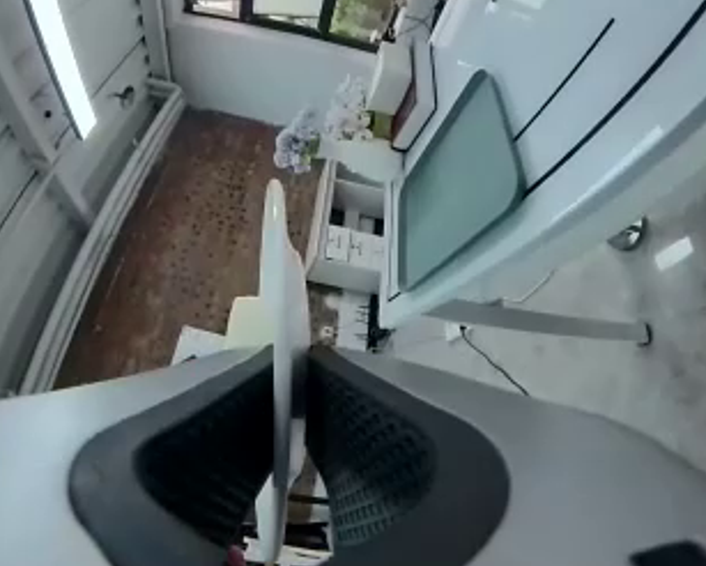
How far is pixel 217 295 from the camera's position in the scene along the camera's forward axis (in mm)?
3023

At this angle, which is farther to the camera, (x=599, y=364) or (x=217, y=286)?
(x=217, y=286)

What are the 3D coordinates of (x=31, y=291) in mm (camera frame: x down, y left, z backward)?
(237, 2591, -2213)

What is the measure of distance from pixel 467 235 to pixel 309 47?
327.5 centimetres

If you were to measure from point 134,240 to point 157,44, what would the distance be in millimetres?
2068

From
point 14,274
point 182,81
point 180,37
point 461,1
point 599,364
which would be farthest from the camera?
point 182,81

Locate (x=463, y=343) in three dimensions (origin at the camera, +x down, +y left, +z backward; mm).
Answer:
(328, -573, -1860)

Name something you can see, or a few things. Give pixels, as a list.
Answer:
- plate (272, 272)

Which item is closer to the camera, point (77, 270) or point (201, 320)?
point (77, 270)

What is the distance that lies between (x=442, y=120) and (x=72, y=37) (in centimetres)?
281.4

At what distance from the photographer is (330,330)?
3.172 metres

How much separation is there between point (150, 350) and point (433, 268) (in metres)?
2.935

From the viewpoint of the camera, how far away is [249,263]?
317.2 cm

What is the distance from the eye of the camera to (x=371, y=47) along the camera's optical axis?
9.780 feet

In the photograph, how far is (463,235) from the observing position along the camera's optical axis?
0.479 metres

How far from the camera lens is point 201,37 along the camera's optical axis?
2704 mm

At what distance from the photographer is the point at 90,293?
2685 millimetres

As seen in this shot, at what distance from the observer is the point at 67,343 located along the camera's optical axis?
91.93 inches
